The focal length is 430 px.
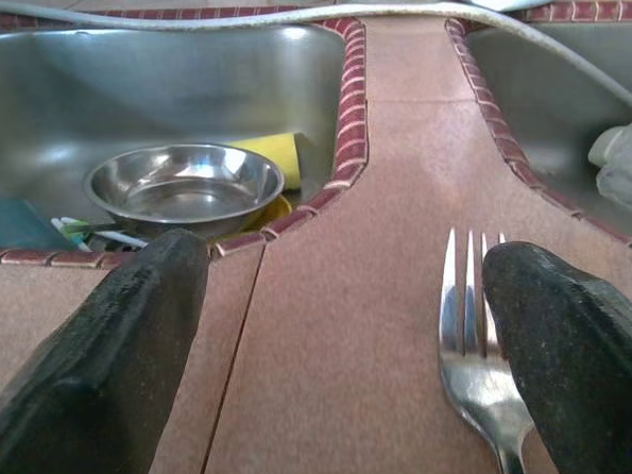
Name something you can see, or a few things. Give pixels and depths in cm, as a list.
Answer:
- fork (478,341): 12.0 cm

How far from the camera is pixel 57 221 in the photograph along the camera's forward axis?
16.43 inches

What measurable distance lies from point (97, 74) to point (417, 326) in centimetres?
45.4

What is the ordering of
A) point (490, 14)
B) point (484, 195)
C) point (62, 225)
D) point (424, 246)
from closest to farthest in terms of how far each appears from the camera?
point (424, 246) → point (484, 195) → point (490, 14) → point (62, 225)

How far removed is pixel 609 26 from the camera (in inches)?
14.73

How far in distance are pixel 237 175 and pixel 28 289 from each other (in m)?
0.223

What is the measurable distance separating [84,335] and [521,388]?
3.20 inches

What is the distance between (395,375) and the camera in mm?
118

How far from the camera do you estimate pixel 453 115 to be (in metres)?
0.232

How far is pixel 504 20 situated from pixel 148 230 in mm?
331

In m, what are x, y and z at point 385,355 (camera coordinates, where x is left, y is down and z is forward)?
(-0.019, 0.034, 0.122)

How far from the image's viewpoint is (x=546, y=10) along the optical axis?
376 millimetres

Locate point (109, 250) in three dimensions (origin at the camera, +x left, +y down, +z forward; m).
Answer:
(0.172, 0.011, 0.353)

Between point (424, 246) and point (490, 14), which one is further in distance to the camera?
point (490, 14)

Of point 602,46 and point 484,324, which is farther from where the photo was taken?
point 602,46

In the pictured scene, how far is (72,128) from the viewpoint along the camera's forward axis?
477 mm

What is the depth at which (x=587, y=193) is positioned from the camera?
42.6 cm

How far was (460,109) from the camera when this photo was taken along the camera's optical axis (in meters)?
0.236
